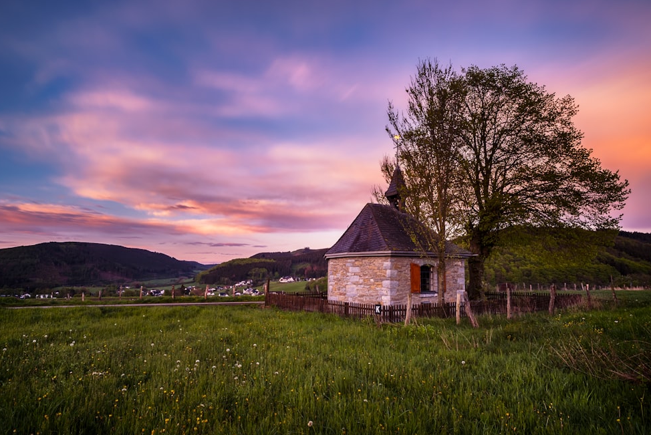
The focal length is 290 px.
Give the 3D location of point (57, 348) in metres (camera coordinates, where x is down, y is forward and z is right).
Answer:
(3.62, 8.03, -7.40)

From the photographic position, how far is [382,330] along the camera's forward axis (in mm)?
10042

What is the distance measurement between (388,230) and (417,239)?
186cm

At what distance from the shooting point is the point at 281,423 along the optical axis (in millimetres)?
3735

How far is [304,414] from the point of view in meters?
3.95

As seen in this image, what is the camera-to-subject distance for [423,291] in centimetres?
1786

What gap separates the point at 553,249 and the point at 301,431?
812 inches

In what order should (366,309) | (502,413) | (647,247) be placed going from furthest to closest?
1. (647,247)
2. (366,309)
3. (502,413)

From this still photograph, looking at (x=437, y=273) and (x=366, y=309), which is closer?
(x=366, y=309)

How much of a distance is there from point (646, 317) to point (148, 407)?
13.0 m

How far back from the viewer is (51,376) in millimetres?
5682

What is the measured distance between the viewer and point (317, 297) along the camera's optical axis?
72.4ft

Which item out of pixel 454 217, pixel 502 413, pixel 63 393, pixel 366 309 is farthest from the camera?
pixel 454 217

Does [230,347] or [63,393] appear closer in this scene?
[63,393]

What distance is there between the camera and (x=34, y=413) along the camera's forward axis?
396 centimetres

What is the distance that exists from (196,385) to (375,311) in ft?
28.7

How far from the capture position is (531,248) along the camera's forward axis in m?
19.0

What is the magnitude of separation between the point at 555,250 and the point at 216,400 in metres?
21.0

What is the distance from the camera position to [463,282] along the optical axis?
64.9 ft

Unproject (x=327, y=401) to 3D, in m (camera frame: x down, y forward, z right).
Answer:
(2.76, 4.31, 0.03)

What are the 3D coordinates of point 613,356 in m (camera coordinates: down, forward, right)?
(2.58, 5.33, 5.33)

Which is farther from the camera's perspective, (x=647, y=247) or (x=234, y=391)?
(x=647, y=247)

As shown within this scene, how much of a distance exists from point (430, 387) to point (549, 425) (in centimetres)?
164
